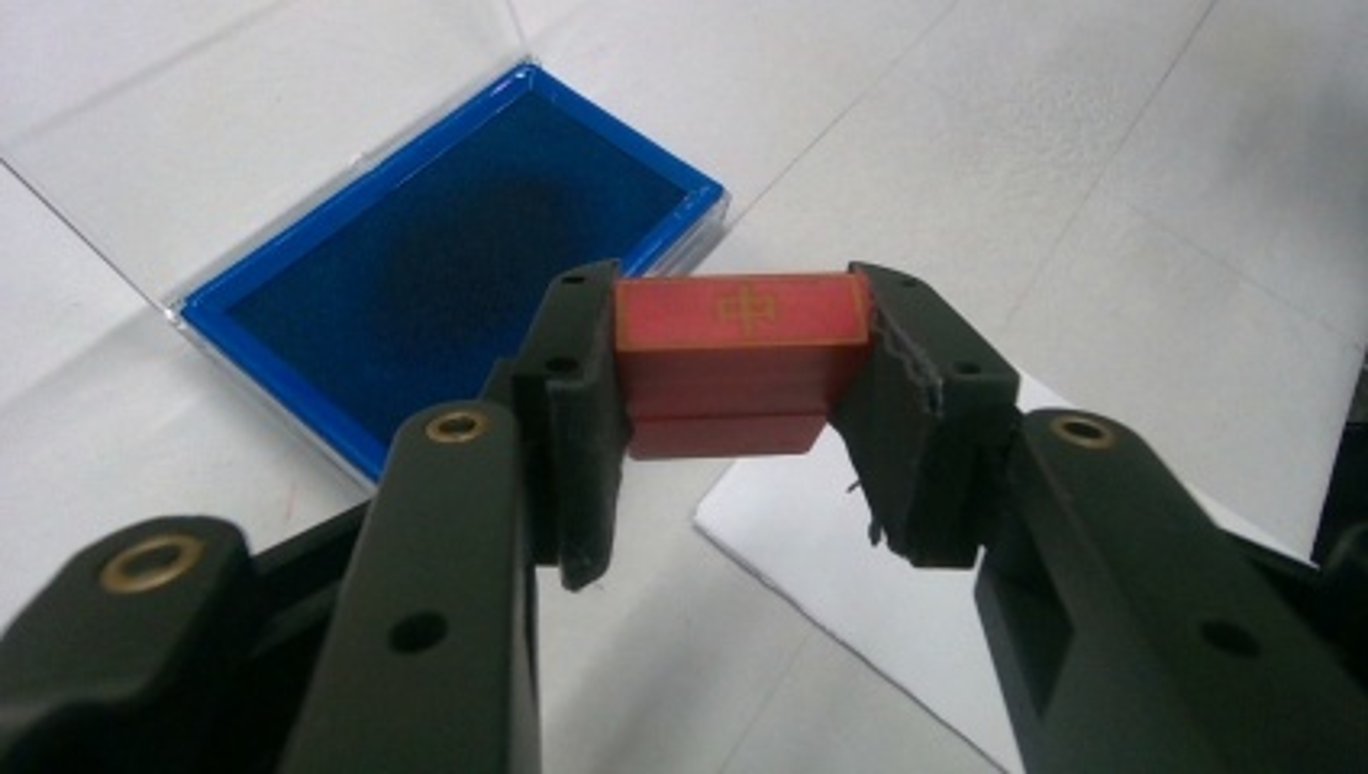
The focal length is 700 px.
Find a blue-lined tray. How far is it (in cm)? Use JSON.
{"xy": [369, 314], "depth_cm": 18.5}
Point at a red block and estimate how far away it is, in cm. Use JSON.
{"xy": [743, 346], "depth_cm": 8.1}
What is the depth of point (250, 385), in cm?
17.7
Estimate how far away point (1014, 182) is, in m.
0.262
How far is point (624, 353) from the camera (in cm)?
8.2
